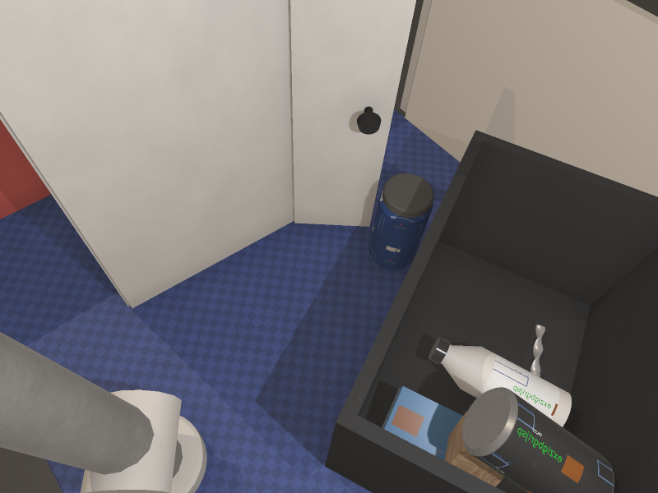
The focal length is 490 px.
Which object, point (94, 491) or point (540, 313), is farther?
point (540, 313)

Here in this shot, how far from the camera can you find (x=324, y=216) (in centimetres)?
74.7

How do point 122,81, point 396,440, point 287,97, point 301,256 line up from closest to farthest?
point 396,440
point 122,81
point 287,97
point 301,256

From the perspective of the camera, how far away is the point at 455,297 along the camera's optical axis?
70.6 centimetres

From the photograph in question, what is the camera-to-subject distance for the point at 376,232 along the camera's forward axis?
0.68 meters

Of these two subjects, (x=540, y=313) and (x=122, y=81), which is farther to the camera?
(x=540, y=313)

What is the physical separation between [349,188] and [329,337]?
209 mm

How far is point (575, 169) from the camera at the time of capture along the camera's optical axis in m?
0.56

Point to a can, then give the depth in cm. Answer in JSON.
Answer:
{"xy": [531, 447], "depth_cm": 40.4}

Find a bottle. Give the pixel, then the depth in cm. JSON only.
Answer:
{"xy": [498, 371], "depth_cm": 56.8}

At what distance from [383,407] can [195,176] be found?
0.36 metres

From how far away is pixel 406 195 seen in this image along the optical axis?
0.62 metres

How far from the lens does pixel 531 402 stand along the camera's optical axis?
55.9cm

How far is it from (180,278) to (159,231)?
0.12m

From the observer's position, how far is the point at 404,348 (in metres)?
0.66

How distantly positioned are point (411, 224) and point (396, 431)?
0.822 feet

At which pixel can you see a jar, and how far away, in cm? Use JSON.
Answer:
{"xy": [400, 220], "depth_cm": 62.2}

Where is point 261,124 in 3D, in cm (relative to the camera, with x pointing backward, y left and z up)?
(-56.6, 7.9, 14.1)

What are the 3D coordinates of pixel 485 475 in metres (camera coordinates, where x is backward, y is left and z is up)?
(-0.468, -0.150, -0.220)

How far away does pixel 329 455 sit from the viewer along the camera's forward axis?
1.688 ft
